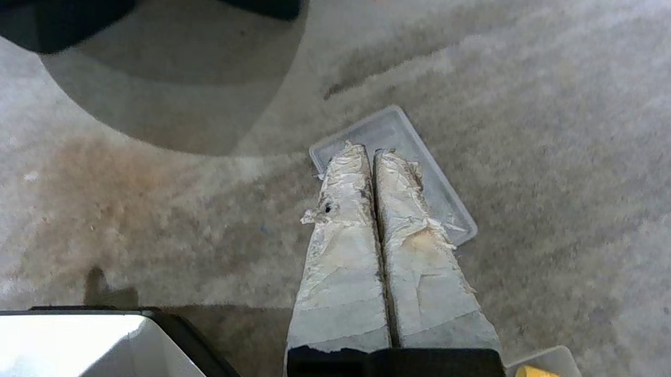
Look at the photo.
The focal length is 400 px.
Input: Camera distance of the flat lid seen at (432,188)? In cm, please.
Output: 67.8
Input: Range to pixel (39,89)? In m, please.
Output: 0.801
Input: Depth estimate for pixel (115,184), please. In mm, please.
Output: 725
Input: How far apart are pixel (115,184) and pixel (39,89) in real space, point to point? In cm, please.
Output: 29.0
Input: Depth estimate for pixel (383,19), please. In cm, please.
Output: 79.5
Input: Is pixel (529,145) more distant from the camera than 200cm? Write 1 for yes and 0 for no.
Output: 0
